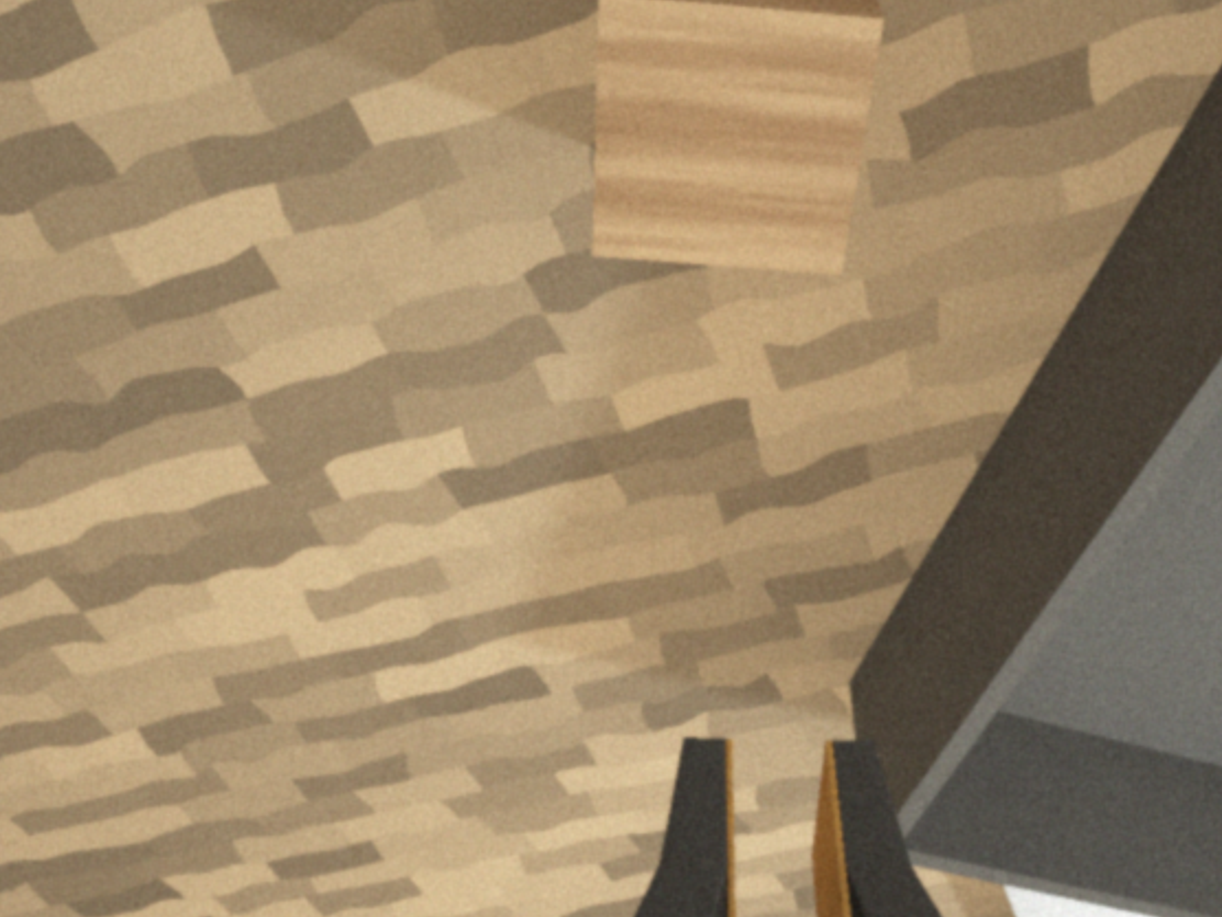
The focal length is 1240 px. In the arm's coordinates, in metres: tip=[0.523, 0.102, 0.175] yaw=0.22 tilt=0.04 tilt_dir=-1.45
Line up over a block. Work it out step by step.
Block: at (732, 102)
Where the gripper would land: (745, 166)
Offset right in the picture ≈ -0.003 m
Offset up in the picture ≈ 0.014 m
Picture right, in the arm's axes = (cos(yaw), sin(yaw)) = (cos(0.22), sin(0.22)) = (0.976, 0.218)
Picture up, in the arm's axes = (-sin(yaw), cos(yaw)) = (-0.218, 0.976)
Move = offset right * picture right + offset up * picture up = -0.003 * (0.976, 0.218) + 0.014 * (-0.218, 0.976) = (-0.006, 0.013) m
Goal = tip + move = (0.523, 0.102) + (-0.006, 0.013) = (0.517, 0.115) m
Distance to move = sqrt((-0.006)^2 + 0.013^2) = 0.014 m
Lined up before the move (within 0.02 m)? 0.014 < 0.02, so yes
